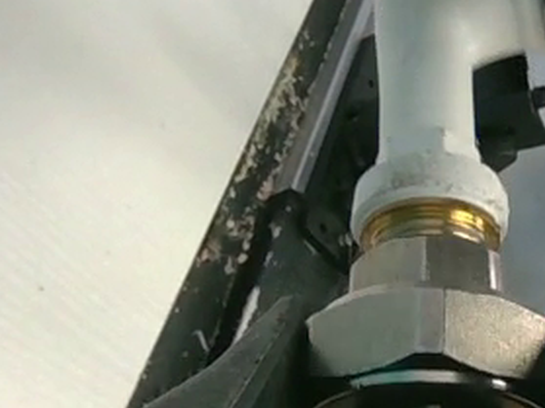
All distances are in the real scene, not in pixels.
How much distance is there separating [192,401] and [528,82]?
42.6cm

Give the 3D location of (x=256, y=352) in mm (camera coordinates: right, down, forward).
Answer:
(-1, 19, 113)

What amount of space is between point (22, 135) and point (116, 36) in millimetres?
86

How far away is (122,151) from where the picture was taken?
1.485 ft

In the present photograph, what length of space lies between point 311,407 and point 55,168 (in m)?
0.32

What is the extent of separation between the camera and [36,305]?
39.5cm

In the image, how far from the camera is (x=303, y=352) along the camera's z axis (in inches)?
4.98

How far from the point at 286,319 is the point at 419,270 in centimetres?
2.1

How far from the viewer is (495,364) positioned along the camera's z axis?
112mm

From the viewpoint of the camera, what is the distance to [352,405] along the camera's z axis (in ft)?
0.39

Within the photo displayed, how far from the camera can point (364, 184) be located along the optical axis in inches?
5.85

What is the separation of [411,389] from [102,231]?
33.4cm

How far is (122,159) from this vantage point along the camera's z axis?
0.45 m

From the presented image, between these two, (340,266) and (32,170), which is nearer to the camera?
(32,170)

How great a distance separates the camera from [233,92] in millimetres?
526

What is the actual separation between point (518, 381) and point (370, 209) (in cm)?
4.3

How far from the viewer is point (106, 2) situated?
47.3 cm

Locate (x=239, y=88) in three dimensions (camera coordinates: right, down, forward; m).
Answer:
(-0.018, -0.070, 0.530)

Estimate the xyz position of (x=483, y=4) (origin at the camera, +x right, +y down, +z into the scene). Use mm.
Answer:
(43, -40, 166)
